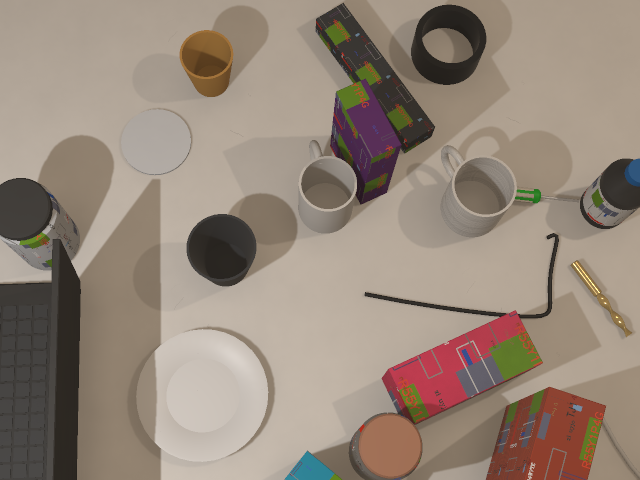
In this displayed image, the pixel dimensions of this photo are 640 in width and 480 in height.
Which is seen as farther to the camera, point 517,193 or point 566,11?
point 566,11

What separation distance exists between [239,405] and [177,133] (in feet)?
1.192

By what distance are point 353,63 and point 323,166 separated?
0.163 meters

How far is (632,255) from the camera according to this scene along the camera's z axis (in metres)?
1.217

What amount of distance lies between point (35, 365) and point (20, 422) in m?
0.069

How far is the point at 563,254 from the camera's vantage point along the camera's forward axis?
1.215m

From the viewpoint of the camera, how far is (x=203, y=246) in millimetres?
1172

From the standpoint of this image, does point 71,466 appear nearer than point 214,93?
Yes

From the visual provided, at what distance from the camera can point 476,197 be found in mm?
1228

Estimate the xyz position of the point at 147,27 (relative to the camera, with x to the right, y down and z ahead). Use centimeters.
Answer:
(-23.4, -28.8, 128.3)

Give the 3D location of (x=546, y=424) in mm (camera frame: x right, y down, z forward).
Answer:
(228, 186, 955)

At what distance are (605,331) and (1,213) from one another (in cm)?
74.0

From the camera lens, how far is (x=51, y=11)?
128.6 centimetres

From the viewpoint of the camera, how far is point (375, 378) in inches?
45.91

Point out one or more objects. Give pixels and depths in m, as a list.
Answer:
- plate (202, 395): 1.151 m

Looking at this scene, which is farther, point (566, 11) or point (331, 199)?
point (566, 11)

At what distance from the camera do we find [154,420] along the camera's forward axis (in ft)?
3.719

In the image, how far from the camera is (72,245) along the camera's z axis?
45.87 inches
